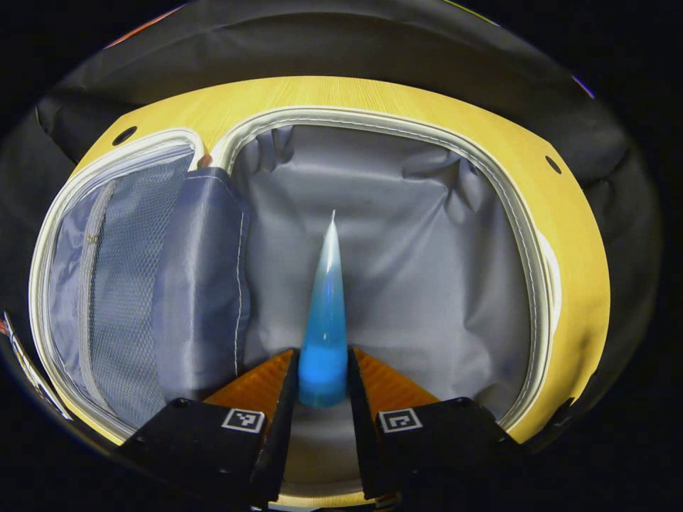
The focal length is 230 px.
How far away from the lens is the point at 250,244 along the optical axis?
5.47 inches

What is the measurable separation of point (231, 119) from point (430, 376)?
36.4 cm

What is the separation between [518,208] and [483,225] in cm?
3.4

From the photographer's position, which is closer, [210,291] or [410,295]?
[210,291]

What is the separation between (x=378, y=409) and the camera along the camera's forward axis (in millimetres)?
70

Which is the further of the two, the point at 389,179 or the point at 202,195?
the point at 389,179

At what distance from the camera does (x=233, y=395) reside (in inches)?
2.86

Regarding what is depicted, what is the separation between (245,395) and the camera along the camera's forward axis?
75 millimetres

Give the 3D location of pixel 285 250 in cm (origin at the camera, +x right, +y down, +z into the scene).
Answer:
(-3.8, -0.4, 15.0)

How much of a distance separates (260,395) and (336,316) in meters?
0.066

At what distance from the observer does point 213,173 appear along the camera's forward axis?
3.85 inches

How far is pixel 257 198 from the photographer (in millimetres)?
149

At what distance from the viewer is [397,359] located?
137mm

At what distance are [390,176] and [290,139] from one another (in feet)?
0.298

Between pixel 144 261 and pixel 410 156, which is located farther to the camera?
pixel 410 156

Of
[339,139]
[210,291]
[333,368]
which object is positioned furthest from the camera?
[339,139]

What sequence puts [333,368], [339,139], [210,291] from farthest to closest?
[339,139] > [333,368] > [210,291]

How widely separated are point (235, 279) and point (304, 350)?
60mm

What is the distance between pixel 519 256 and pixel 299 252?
5.98 inches

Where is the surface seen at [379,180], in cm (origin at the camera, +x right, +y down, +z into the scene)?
(3.3, -7.3, 18.0)

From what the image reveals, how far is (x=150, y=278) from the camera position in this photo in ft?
0.305

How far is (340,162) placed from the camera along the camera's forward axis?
17.3 cm

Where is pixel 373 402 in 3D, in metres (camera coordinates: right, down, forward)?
(0.015, 0.070, 0.076)
